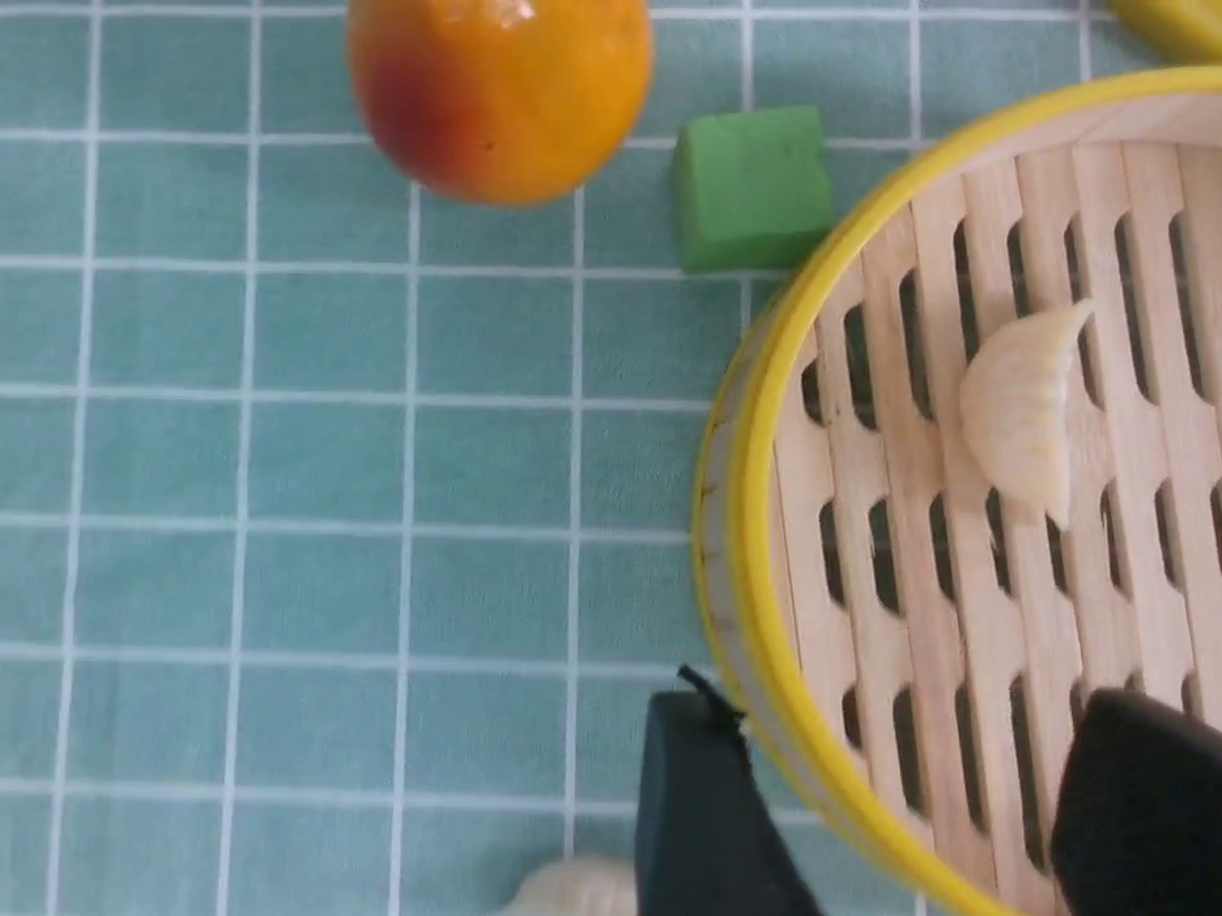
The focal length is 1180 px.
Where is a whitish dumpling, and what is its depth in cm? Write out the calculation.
Pixel: (1013, 393)
Edges: (959, 401), (1063, 413)
Size in pixels = √((1063 - 959)² + (413 - 401)²) = 105 px
Actual size ≈ 2.5 cm
Depth = focal length × actual size / size in pixels = 1180 × 2.5 / 105 = 28.1 cm
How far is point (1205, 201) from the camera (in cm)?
30.1
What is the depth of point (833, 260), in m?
0.271
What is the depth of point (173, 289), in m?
0.339
